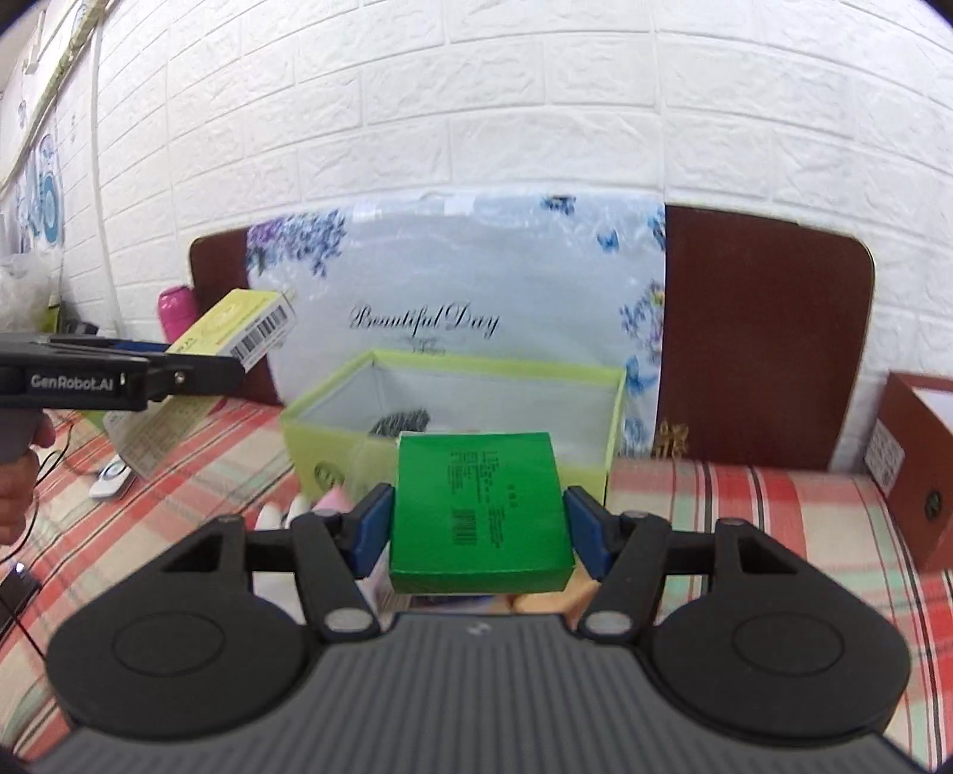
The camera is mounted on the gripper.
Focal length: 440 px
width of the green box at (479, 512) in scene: 5cm.
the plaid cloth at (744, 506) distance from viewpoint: 32cm.
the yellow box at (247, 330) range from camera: 20cm.
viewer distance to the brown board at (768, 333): 33cm.
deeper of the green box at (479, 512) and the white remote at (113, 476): The white remote.
